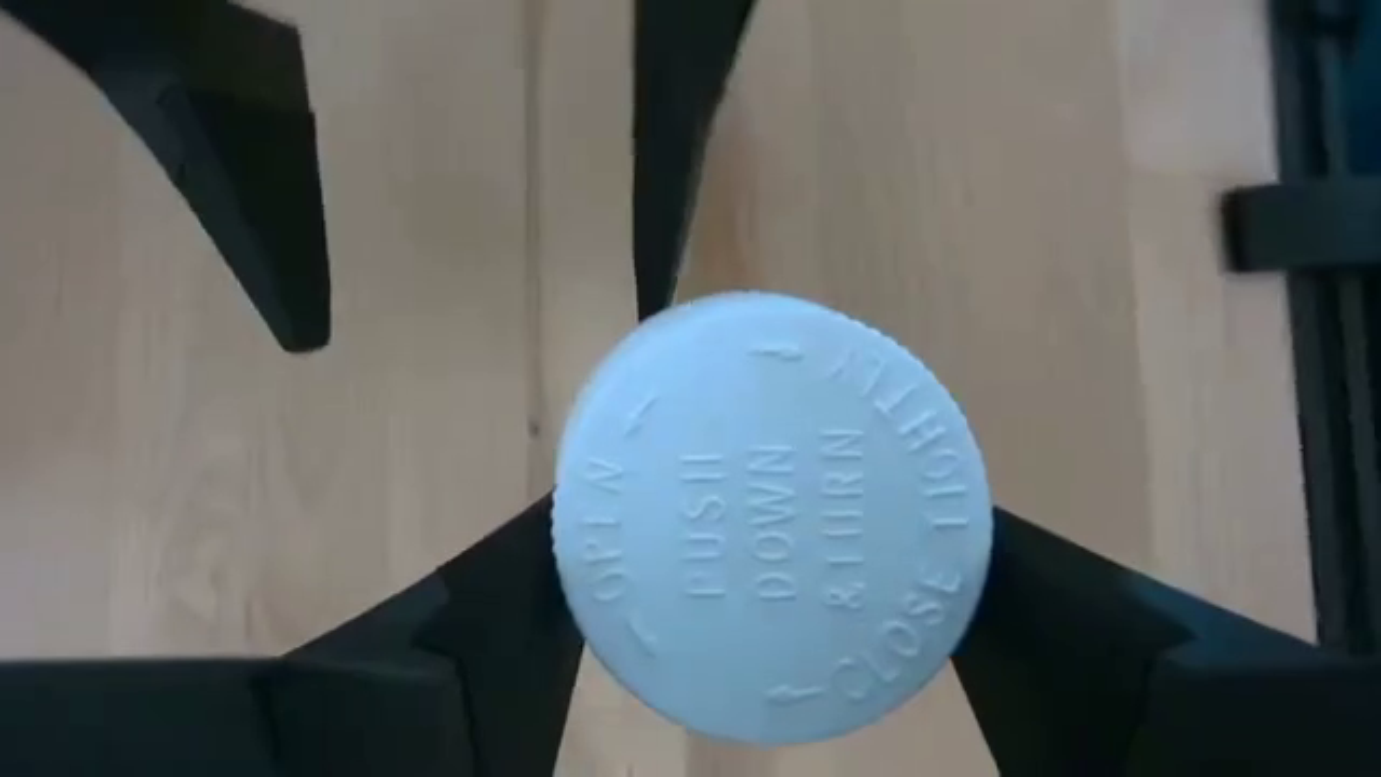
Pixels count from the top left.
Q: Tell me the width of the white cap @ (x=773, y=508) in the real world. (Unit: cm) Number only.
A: 5.2
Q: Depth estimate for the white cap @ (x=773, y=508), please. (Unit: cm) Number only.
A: 8.0
